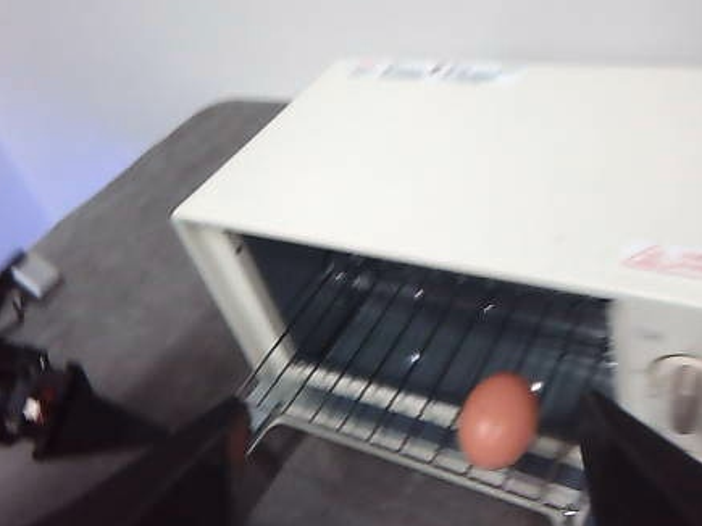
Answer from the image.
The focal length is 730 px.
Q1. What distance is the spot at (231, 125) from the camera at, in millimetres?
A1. 1018 mm.

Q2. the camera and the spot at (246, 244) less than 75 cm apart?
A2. Yes.

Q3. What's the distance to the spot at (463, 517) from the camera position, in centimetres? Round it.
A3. 48 cm.

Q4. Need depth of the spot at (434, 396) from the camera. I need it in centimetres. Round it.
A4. 49 cm.

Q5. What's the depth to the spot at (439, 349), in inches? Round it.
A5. 23 in.

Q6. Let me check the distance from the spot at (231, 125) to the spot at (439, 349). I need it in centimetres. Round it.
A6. 57 cm.

